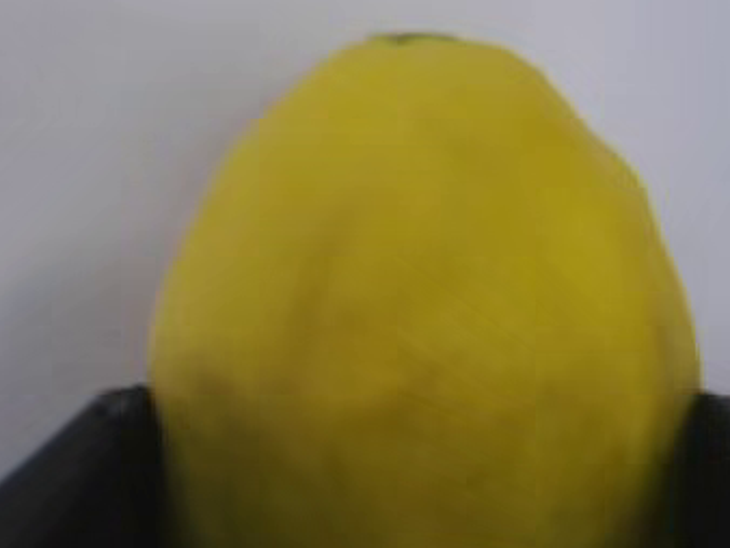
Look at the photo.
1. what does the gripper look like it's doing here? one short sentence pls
It seems to be grasping or closing in on a rounded yellow object that looks like a fruit.
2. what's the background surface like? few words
plain pale grey-white surface
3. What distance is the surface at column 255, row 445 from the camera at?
0.104 meters.
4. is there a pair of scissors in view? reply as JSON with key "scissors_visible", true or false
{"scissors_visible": false}
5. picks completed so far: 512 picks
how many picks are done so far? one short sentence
512 picks are done so far.
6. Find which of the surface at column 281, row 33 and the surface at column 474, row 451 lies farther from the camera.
The surface at column 281, row 33.
